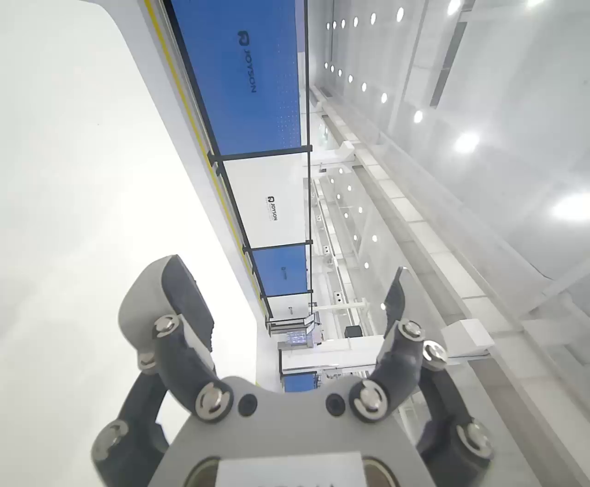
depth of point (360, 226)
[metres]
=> I'd say 5.582 m.
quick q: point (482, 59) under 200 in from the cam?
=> Yes
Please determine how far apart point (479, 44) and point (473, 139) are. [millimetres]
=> The distance is about 1144 mm.
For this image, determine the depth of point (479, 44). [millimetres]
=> Point (479, 44) sits about 2451 mm away.
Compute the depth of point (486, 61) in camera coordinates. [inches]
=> Maybe 95.0 in.
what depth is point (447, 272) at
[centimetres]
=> Depth: 313.6 cm.
